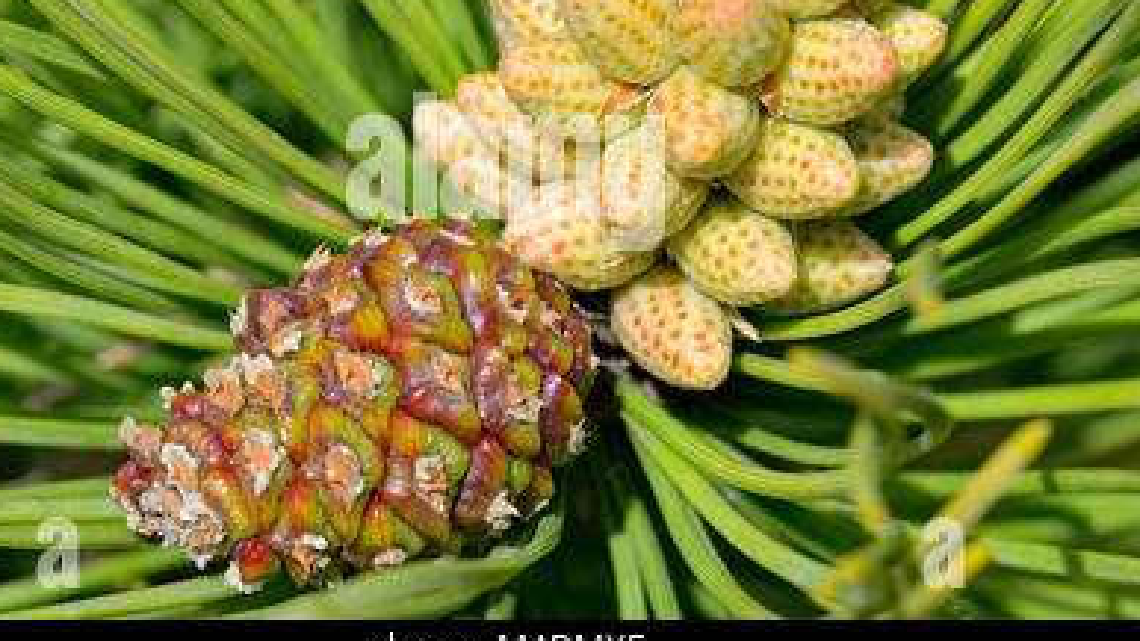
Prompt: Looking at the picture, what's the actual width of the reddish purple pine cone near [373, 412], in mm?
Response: I'd put it at 19 mm.

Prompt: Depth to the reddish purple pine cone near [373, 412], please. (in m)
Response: Somewhere near 0.119 m.

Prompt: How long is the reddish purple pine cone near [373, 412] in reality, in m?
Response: Approximately 0.030 m.

